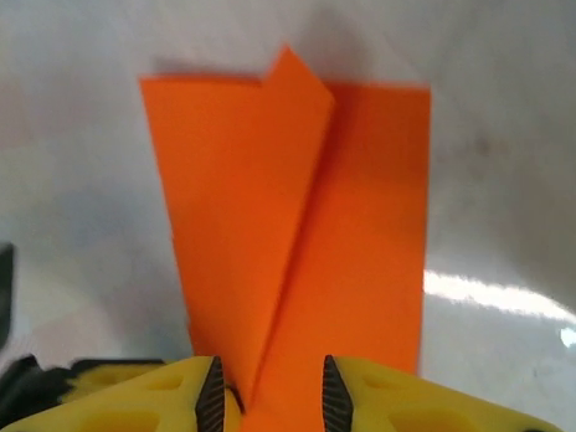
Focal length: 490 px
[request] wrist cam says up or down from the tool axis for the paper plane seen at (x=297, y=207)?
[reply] up
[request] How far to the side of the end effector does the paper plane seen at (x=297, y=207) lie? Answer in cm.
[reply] right: 0.7 cm
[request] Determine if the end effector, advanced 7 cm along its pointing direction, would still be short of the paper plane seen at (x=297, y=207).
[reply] nope
